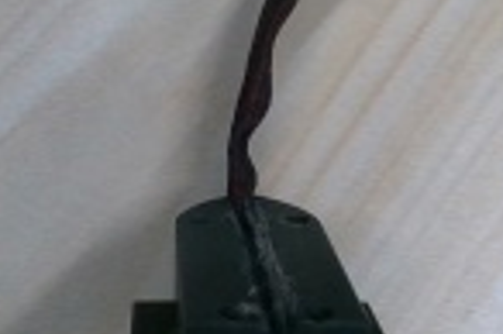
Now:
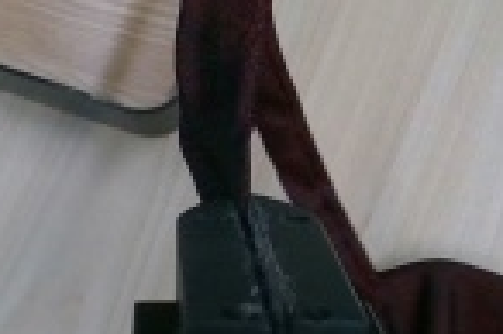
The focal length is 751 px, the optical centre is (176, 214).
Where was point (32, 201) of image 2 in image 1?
out of view
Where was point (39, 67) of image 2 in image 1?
out of view
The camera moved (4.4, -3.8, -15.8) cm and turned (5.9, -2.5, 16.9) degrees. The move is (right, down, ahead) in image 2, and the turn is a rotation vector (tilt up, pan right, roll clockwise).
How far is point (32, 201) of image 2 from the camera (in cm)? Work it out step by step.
Same point in image 1: out of view, so can't triangulate
Depth by eye ≈ 28.4 cm
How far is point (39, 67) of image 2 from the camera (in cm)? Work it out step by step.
Same point in image 1: out of view, so can't triangulate
Depth by eye ≈ 28.4 cm
